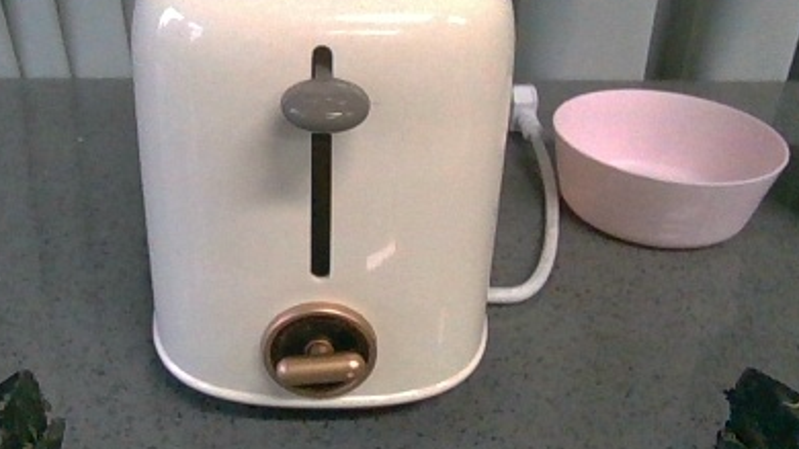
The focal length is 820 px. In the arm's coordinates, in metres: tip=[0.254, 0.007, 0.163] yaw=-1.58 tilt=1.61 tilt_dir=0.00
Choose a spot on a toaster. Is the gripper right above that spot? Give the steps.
Toaster: at (326, 91)
Where the gripper would land: below the image
Offset right in the image ~ -0.002 m
Offset up in the image ~ 0.125 m
Image right, in the arm's axes = (cos(yaw), sin(yaw)) = (cos(-1.58), sin(-1.58)) = (-0.009, -1.000)
Image up, in the arm's axes = (-sin(yaw), cos(yaw)) = (1.000, -0.009)
Move = offset right * image right + offset up * image up = -0.002 * (-0.009, -1.000) + 0.125 * (1.000, -0.009) = (0.125, 0.001) m
Target = tip + move = (0.254, 0.007) + (0.125, 0.001) = (0.379, 0.008) m
Length of the move = sqrt(0.125**2 + 0.001**2) = 0.125 m
Lined up (within 0.02 m)? 0.125 >= 0.02, so no
